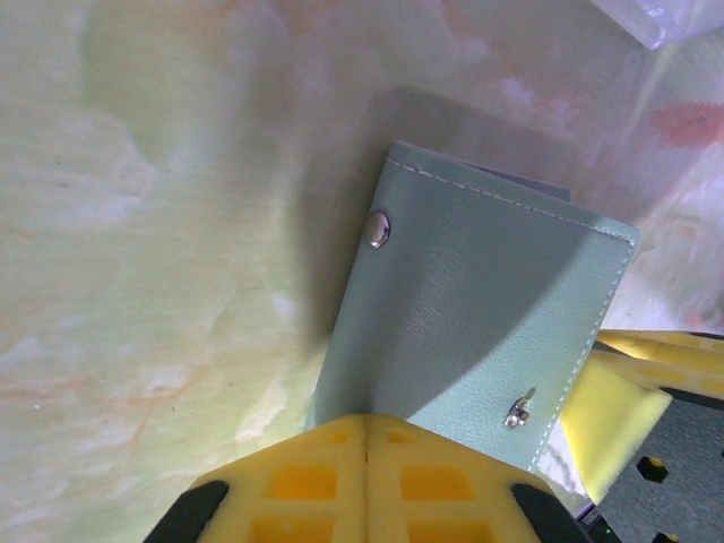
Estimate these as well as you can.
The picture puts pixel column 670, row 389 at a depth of 106mm.
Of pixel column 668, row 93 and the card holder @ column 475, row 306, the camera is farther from pixel column 668, row 93.
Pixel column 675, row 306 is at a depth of 308mm.
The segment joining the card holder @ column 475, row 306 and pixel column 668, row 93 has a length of 135mm.
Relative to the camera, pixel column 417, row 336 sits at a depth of 89mm.
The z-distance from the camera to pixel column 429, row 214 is 82mm.
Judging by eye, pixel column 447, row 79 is 89mm from the camera.
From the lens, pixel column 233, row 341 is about 80mm away.
